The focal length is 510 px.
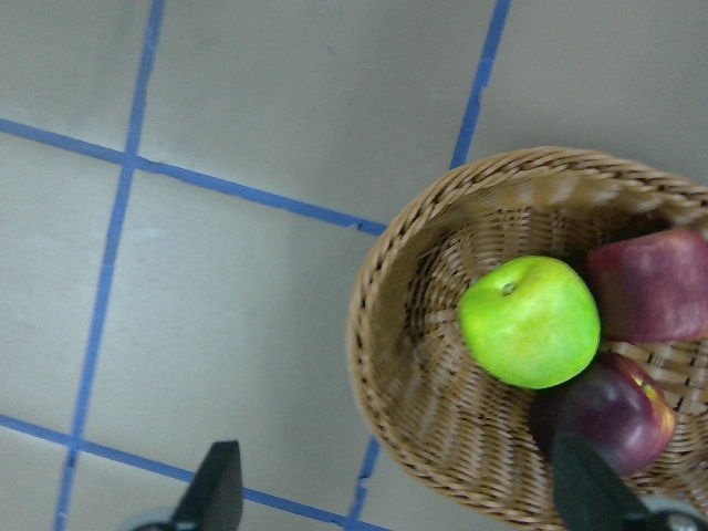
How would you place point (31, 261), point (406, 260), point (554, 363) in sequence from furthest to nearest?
point (31, 261), point (406, 260), point (554, 363)

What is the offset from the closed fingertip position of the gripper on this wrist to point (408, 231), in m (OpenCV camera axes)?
(0.020, -0.078, 0.147)

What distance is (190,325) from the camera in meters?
0.41

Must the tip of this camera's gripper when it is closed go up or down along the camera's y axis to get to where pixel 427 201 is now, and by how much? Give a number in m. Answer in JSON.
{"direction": "up", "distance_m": 0.095}

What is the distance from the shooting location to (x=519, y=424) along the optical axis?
381 millimetres

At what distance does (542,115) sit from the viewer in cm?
36.4

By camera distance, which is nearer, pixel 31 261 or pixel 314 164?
pixel 314 164

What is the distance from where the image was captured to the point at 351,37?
36.5cm

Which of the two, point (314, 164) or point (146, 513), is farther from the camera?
point (146, 513)

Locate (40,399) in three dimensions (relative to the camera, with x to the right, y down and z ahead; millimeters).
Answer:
(-262, 111, 425)

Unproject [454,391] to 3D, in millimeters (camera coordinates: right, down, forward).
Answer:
(73, 94, 384)

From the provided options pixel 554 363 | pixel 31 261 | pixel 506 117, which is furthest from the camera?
pixel 31 261

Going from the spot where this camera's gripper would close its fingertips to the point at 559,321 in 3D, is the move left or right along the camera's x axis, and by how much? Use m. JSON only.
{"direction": "right", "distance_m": 0.104}

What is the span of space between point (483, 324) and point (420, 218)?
74 millimetres

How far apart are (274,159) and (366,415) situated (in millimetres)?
194

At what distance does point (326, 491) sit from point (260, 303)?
0.16 m

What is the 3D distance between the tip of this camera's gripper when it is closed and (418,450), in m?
0.20

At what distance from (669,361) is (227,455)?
1.124ft

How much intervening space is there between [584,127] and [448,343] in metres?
0.18

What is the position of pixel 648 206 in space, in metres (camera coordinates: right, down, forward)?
(0.178, -0.036, 0.312)

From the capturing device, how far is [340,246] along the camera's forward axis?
388 millimetres

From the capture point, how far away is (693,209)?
0.30 metres

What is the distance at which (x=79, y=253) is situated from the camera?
15.88 inches

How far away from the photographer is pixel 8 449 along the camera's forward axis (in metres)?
0.43

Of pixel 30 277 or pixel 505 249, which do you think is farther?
pixel 30 277

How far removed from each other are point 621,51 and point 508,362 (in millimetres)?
231

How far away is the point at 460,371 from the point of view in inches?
14.99
